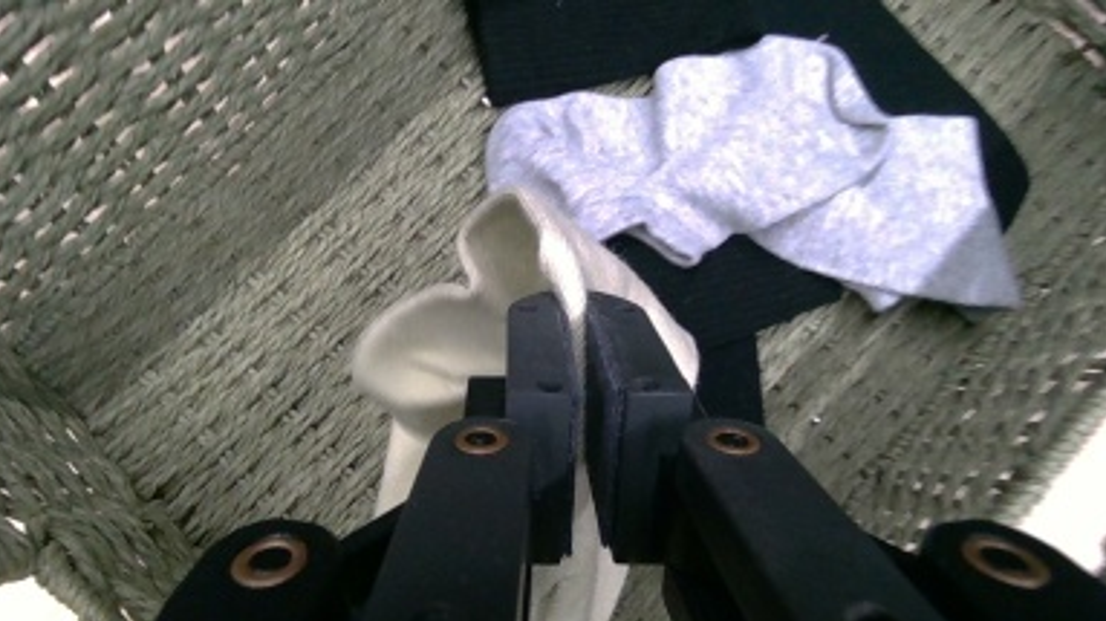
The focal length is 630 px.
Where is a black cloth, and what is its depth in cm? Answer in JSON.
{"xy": [561, 47], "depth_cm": 23.6}
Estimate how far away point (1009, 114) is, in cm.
24.9
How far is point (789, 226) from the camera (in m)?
0.22
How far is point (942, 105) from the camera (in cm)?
24.1
